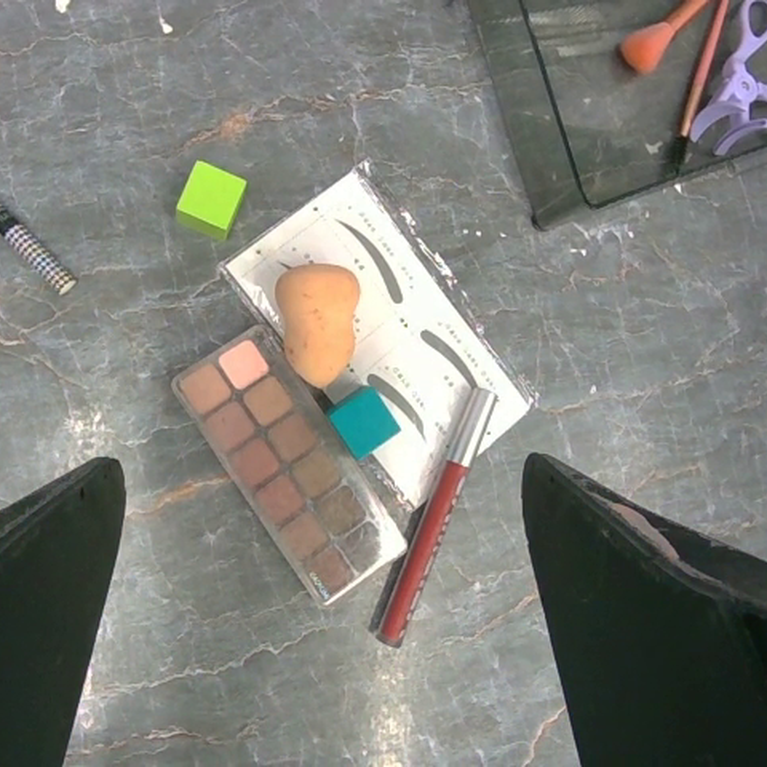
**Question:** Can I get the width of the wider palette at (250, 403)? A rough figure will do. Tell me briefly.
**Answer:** Looks like 2 in.

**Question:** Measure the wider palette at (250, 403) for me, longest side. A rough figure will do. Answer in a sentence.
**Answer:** That's around 5 in.

